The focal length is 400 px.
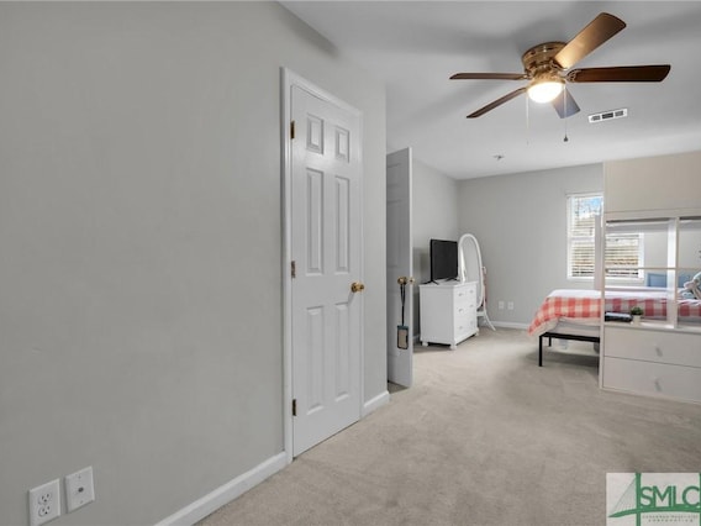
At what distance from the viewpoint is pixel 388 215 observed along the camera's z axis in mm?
3545

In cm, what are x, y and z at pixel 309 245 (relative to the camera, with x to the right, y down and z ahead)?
(-24, -10, 226)

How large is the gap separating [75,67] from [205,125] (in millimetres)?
509

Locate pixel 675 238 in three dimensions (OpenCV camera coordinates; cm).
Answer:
(245, -18, 310)

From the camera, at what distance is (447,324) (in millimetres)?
4753

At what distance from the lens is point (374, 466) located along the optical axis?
2.09 meters

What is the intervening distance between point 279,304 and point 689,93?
11.9ft

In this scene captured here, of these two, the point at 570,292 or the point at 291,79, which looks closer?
the point at 291,79

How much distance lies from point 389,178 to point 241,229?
1.98 meters

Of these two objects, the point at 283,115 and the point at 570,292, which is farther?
the point at 570,292

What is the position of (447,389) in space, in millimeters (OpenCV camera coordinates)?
(786, 1030, 3292)

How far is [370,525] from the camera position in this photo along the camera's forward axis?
5.36ft

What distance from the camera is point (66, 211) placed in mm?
1252

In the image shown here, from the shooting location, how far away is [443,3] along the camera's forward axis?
2.10 meters

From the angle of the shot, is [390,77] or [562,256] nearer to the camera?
[390,77]

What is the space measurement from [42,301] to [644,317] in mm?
4052

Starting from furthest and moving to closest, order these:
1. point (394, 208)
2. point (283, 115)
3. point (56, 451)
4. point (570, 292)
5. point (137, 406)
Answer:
point (570, 292)
point (394, 208)
point (283, 115)
point (137, 406)
point (56, 451)

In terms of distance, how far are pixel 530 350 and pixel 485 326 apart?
5.07 feet

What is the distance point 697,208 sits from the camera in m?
3.07

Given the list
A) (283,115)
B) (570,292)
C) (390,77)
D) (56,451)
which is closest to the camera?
(56,451)

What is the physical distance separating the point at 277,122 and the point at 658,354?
3.28 m

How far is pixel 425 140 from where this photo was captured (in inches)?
175

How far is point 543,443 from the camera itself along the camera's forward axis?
7.69 feet
